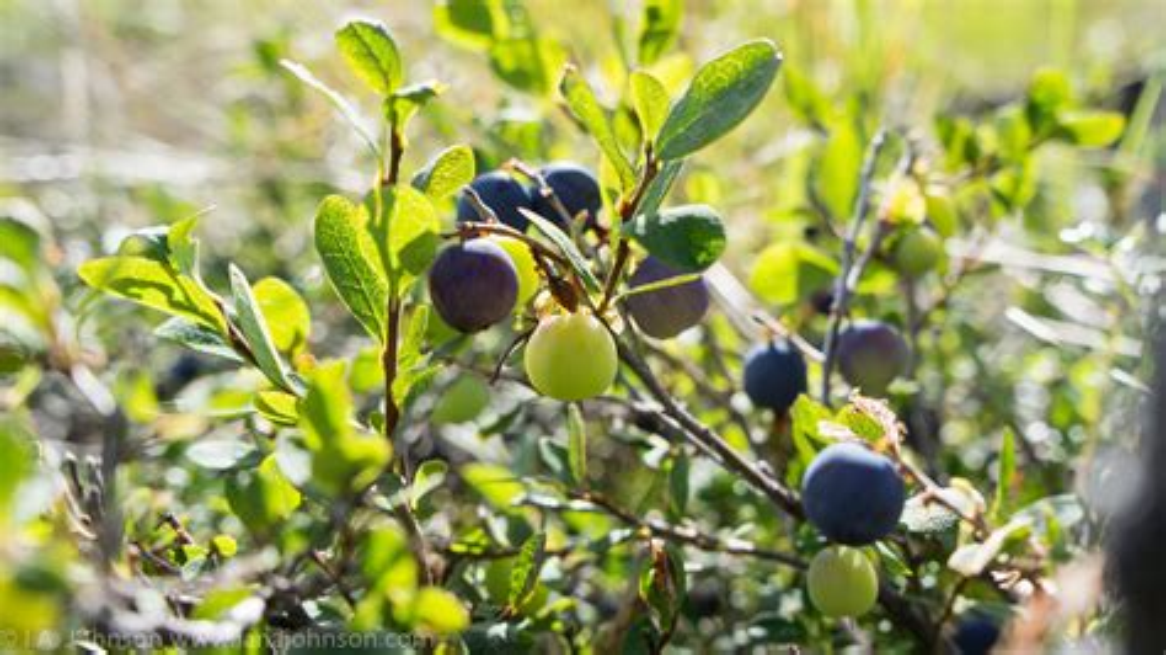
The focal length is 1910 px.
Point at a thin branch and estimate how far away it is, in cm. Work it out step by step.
Pixel: (849, 257)
Edge pixels: (822, 402), (879, 129)
Size in the image = sqrt((879 - 822)^2 + (402 - 129)^2) = 279 px
Actual size ≈ 3.0 cm
Distance = focal length * actual size / size in the image = 1910 * 3.0 / 279 = 20.5 cm
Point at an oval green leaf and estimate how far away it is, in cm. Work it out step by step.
Pixel: (719, 97)
Edge pixels: (660, 156), (773, 45)
Size in the image = sqrt((773 - 660)^2 + (156 - 45)^2) = 158 px
Actual size ≈ 1.4 cm
Distance = focal length * actual size / size in the image = 1910 * 1.4 / 158 = 16.9 cm
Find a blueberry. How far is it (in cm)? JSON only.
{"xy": [852, 493], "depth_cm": 16.3}
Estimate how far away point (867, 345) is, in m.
0.210
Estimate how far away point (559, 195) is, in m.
0.183
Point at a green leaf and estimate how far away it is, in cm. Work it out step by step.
Pixel: (153, 286)
Edge pixels: (82, 264), (225, 321)
Size in the image = sqrt((225 - 82)^2 + (321 - 264)^2) = 154 px
Actual size ≈ 1.3 cm
Distance = focal length * actual size / size in the image = 1910 * 1.3 / 154 = 16.1 cm
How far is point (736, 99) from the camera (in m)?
0.163
